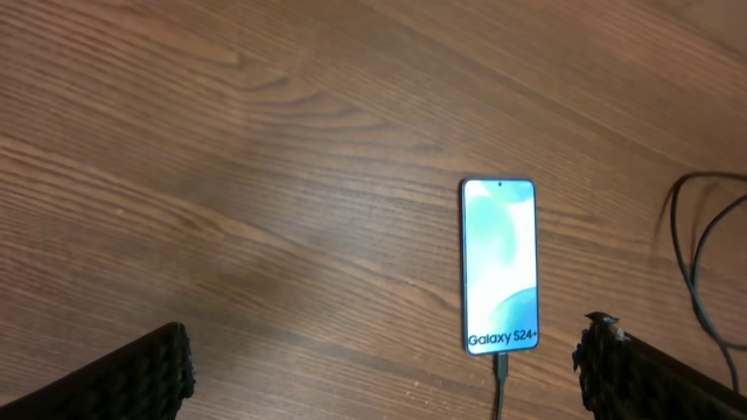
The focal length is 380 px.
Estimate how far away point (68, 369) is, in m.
0.27
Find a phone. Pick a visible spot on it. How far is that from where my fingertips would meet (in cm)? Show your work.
Where the fingertips would meet: at (370, 345), depth ≈ 9.5 cm
Phone: at (498, 205), depth ≈ 34.6 cm
Ahead = object depth - fingertip depth = 34.6 - 9.5 = 25.1 cm
Right of the fingertips ≈ 11.5 cm
Down from the fingertips ≈ -3.8 cm
Total distance = sqrt(ahead^2 + right^2 + down^2) = sqrt(25.1^2 + 11.5^2 + (-3.8)^2) = 27.9 cm
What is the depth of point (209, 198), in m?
0.29
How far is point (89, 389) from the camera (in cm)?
6.1
